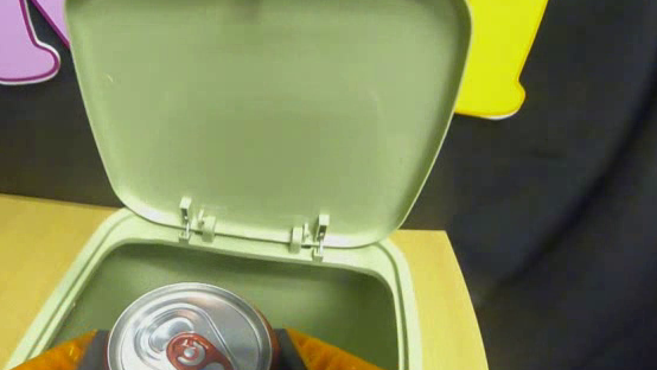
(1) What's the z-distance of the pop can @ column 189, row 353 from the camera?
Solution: Around 11.6 centimeters.
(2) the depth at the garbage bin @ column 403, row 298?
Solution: Depth: 21.4 centimeters.
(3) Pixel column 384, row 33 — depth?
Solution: It's about 15.8 centimeters away.
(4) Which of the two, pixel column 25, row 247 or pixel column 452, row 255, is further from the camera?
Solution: Pixel column 452, row 255 is the more distant one.
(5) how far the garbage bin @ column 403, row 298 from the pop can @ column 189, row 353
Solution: roughly 13.5 centimeters
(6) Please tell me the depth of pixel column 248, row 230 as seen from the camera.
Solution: I'd estimate 24.3 centimeters.
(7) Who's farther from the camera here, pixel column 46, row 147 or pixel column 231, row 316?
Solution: The more distant is pixel column 46, row 147.
